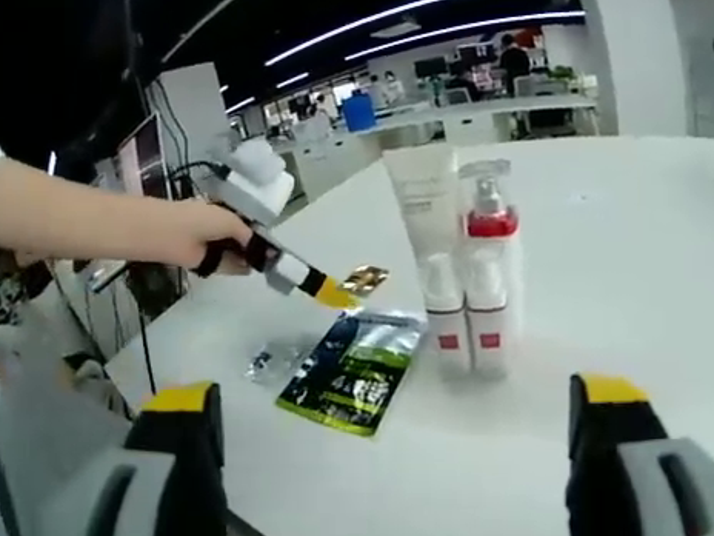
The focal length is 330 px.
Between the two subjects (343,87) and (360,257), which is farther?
(343,87)

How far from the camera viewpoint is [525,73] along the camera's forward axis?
2.959 m

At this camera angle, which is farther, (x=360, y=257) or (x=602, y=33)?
(x=602, y=33)

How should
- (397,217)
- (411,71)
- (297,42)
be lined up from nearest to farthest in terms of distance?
1. (397,217)
2. (297,42)
3. (411,71)

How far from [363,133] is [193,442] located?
284.2 centimetres

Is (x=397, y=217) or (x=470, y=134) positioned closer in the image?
(x=397, y=217)

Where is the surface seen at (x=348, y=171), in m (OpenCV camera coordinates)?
(-0.086, -0.862, 2.825)

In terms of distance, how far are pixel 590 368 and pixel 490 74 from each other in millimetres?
4482

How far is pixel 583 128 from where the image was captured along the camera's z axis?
6.624 feet

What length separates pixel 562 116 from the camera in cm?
229.9

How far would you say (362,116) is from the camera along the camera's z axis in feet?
9.056

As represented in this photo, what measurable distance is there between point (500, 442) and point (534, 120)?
3166 millimetres

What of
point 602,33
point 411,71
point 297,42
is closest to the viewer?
point 602,33

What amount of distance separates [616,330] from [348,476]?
10.40 inches

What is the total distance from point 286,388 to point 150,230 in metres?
0.198

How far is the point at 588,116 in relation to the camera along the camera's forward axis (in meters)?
1.844

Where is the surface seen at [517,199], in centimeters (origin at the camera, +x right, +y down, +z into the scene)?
(29.9, -12.5, 54.0)

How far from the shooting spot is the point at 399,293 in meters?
0.401

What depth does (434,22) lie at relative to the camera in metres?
4.145

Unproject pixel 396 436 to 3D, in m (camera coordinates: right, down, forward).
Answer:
(0.027, 0.133, 0.228)

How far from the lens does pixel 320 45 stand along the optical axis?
4.536 metres

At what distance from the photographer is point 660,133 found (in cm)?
148.6

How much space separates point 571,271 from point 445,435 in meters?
0.245
